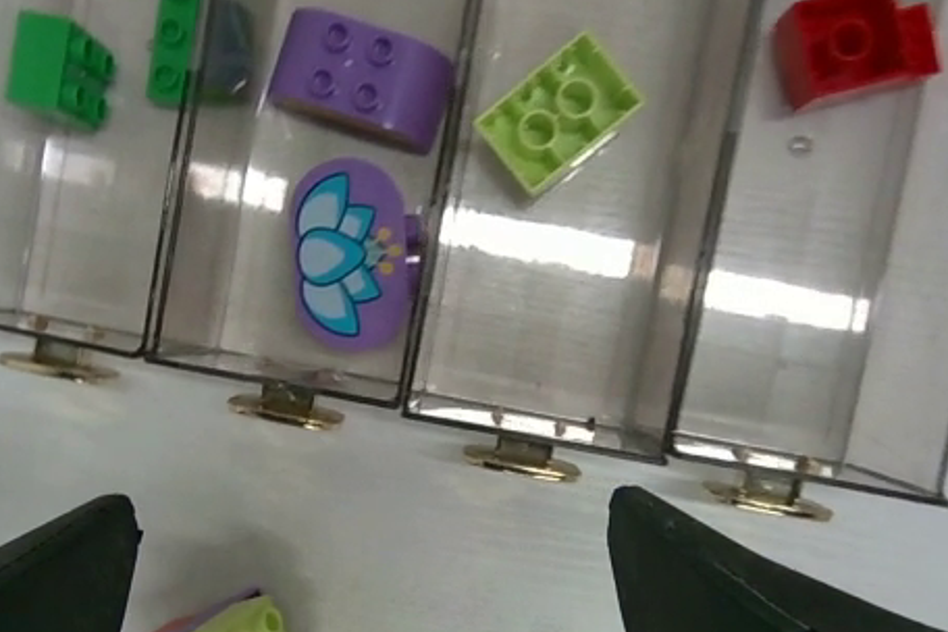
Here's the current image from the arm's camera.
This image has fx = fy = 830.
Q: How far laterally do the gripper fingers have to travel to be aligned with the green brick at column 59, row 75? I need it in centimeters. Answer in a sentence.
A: The lateral shift required before the jaws line up with the green brick at column 59, row 75 is 10.9 cm left.
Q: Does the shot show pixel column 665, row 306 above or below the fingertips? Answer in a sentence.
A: Pixel column 665, row 306 appears above the fingertips in the shot.
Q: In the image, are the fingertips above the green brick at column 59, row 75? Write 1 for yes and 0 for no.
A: 0.
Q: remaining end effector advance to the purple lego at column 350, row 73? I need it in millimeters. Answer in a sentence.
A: Measured along the approach axis, the fingertips are short of the purple lego at column 350, row 73 by 182 mm.
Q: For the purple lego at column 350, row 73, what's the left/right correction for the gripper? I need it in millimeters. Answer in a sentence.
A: The off-center distance of the purple lego at column 350, row 73 from the gripper centerline is 10 mm left.
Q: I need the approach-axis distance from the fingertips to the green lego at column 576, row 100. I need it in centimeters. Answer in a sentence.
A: Along the gripper's pointing direction, the green lego at column 576, row 100 lies ahead of the fingertips by 17.4 cm.
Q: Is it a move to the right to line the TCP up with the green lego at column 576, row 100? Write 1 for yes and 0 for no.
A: 1
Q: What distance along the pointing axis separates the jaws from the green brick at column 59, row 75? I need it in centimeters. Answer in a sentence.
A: Counting only the direction the gripper points, the green brick at column 59, row 75 is ahead of the jaw tips by 18.1 cm.
